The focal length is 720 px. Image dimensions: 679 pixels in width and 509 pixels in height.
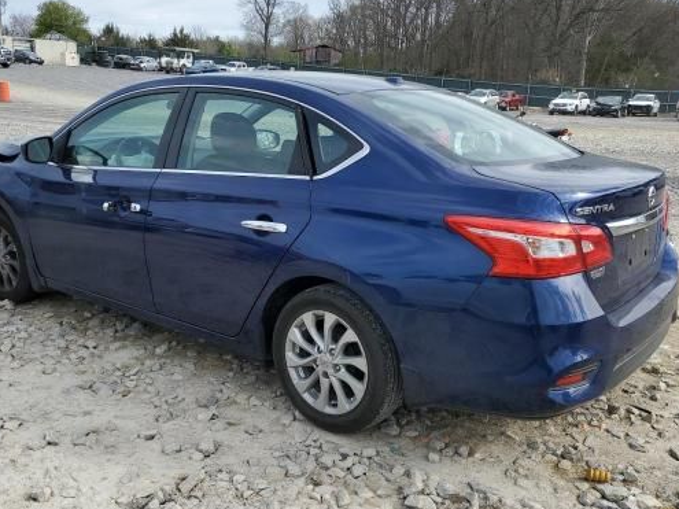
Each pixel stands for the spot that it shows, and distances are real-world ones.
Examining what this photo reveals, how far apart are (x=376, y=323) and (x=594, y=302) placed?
2.92ft

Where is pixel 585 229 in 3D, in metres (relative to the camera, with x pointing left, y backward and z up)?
(-0.96, -2.85, 0.10)

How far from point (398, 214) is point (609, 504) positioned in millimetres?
1478

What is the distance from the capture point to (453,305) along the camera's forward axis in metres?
2.87

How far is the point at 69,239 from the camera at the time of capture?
4343mm

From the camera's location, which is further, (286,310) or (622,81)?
(622,81)

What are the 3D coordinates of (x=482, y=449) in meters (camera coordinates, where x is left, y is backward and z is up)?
(-0.67, -3.38, -0.91)

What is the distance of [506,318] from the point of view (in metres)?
2.79

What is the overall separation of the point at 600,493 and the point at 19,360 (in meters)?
3.19

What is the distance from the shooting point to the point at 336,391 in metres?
3.34

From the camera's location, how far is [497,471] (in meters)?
3.21

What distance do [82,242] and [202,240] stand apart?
1.05 metres

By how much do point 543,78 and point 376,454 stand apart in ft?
253

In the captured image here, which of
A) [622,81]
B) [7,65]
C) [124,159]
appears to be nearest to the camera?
[124,159]

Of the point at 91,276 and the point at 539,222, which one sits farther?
the point at 91,276

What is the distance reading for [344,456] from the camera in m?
3.27

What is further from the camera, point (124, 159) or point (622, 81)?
point (622, 81)

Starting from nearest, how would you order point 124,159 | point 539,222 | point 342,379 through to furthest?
point 539,222, point 342,379, point 124,159

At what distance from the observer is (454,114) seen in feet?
12.5

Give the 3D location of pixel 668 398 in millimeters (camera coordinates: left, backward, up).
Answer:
(-1784, -3958, -782)

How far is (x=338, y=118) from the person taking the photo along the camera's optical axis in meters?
3.36

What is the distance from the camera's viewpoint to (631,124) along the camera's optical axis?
38589mm

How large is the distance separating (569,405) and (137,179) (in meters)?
2.50
